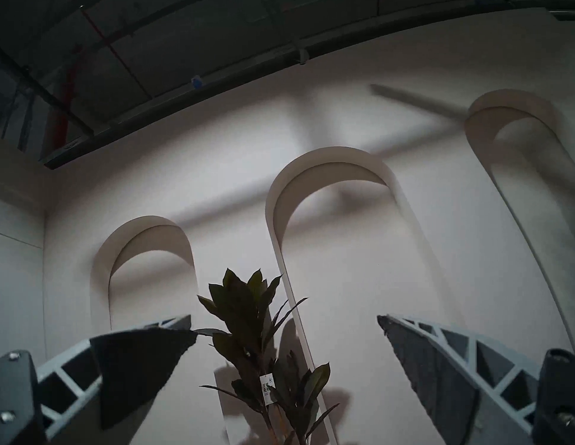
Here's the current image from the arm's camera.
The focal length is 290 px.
1. Relative to the potted plant at x=268, y=355, how far back does pixel x=179, y=90 sit?
0.80 m
2. What is the depth value of pixel x=268, y=182?
1.80 m
3. Tell me the distance between pixel x=515, y=34 and the potted plant at x=268, y=355.
2.90 m
4. How much farther away does pixel x=212, y=98 sit than pixel x=454, y=207?
0.68 m
5. What's the 3D distance pixel x=179, y=90 to pixel x=221, y=296?
1.75 m
6. is pixel x=221, y=296 further away than 0.79 m from cam
Yes or no?
yes
